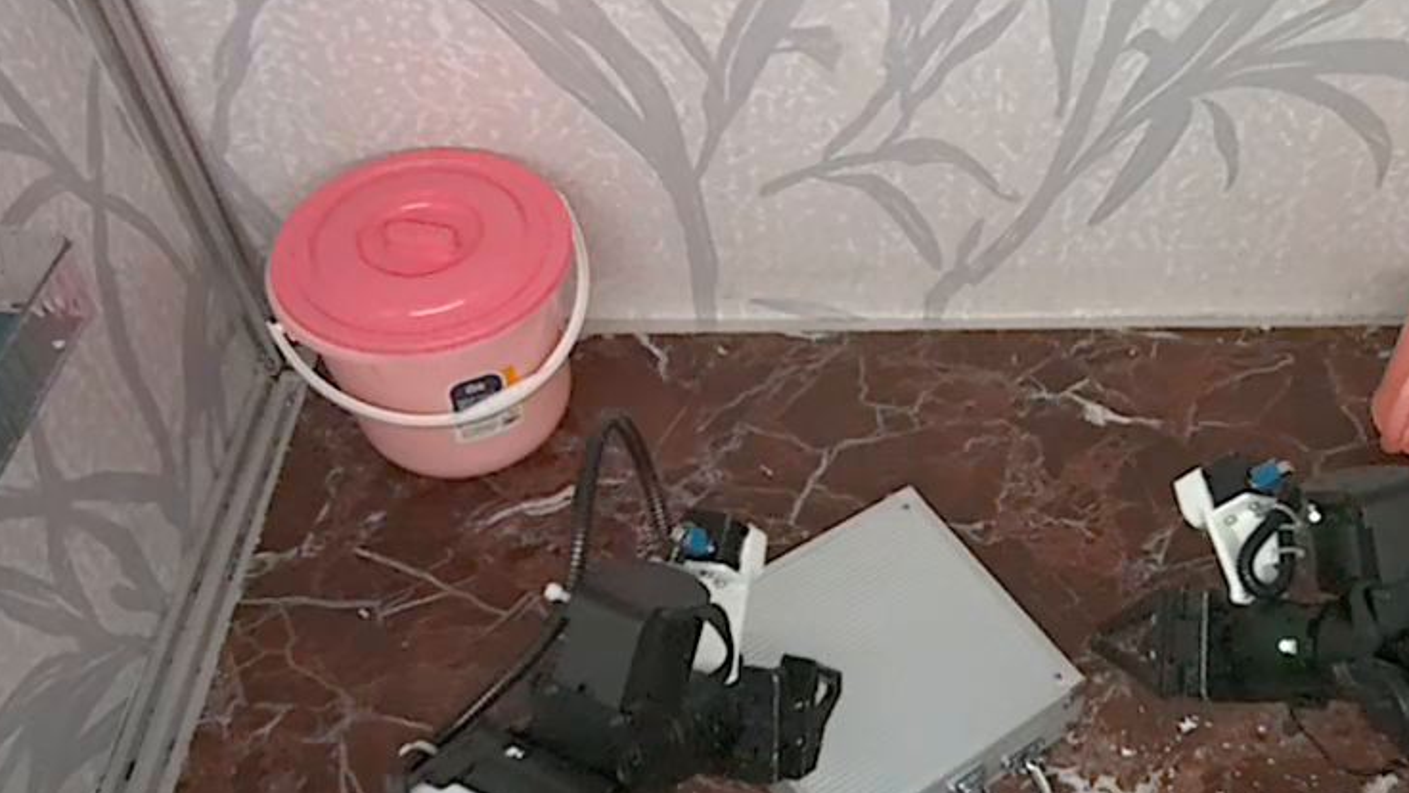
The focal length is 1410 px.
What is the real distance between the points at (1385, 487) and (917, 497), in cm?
39.3
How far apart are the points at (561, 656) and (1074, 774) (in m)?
0.434
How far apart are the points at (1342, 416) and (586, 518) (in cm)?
73.6
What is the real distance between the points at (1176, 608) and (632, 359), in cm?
58.3
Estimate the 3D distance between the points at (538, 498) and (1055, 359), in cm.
45.0
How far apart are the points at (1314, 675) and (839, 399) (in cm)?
53.1
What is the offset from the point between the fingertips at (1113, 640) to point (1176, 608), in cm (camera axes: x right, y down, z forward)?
2.3, -3.0, -8.4
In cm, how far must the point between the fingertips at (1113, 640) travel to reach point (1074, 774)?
12.5
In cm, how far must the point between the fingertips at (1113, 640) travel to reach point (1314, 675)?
15.3
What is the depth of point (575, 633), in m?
0.664
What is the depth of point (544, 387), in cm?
105.8
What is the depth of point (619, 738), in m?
0.658
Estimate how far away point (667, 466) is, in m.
1.142
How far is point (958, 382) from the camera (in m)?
1.201
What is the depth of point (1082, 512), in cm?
111.2
